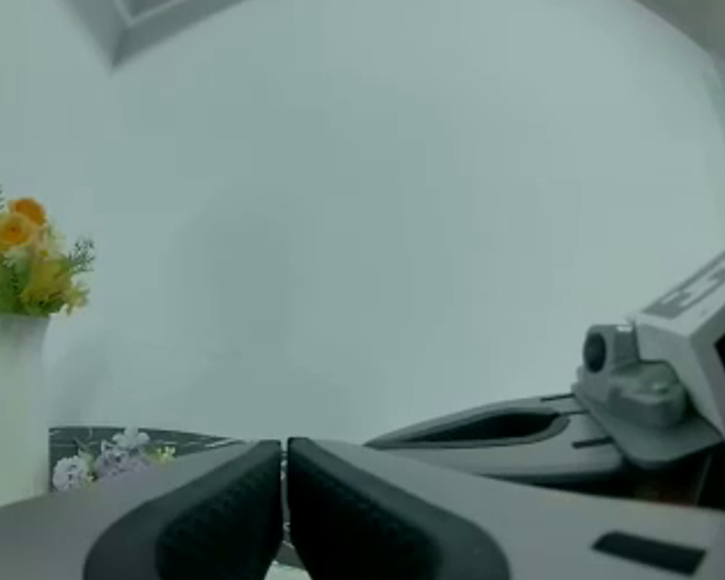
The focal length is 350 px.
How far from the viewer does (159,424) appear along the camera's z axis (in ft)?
2.10

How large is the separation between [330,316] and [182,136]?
55.3 centimetres

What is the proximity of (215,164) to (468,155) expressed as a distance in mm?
612

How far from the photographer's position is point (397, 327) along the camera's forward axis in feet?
2.48

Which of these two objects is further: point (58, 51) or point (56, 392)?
point (56, 392)

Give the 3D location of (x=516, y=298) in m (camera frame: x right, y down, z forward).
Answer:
(0.366, 0.020, 0.819)

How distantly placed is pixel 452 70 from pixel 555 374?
32.42 inches

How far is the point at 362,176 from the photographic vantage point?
2.538 ft

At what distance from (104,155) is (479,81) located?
3.298ft

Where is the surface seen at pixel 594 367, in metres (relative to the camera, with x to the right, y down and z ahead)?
(0.109, 0.035, 0.152)

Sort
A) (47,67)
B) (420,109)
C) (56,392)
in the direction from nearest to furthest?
1. (47,67)
2. (56,392)
3. (420,109)

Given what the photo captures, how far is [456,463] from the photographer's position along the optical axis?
0.373ft

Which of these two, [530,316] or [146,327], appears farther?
[530,316]

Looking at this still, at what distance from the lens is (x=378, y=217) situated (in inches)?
30.33

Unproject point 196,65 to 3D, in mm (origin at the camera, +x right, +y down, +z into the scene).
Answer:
(-406, -590, 727)

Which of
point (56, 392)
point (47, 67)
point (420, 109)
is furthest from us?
point (420, 109)

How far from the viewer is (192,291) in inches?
26.85

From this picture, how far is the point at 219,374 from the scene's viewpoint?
0.68 meters

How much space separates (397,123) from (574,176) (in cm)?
52.1

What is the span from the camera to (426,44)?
2.794 feet

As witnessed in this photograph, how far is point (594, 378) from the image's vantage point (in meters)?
0.15

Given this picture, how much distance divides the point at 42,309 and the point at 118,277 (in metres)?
0.43

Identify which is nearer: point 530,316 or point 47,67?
point 47,67
